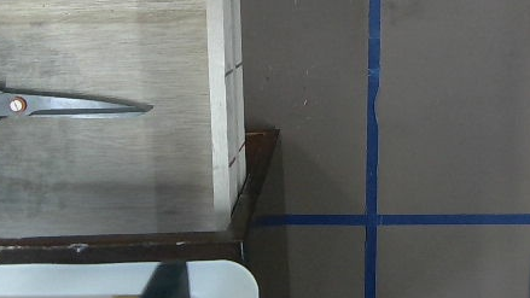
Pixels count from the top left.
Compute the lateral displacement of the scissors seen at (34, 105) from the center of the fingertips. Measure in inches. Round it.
6 inches left
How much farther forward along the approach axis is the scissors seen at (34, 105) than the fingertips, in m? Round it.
about 0.13 metres
